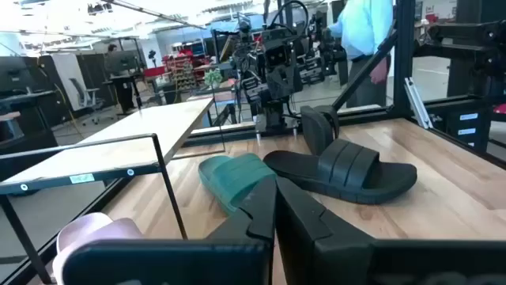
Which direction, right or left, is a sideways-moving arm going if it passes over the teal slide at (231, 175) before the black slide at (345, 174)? right
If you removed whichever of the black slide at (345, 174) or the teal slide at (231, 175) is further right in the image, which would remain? the teal slide
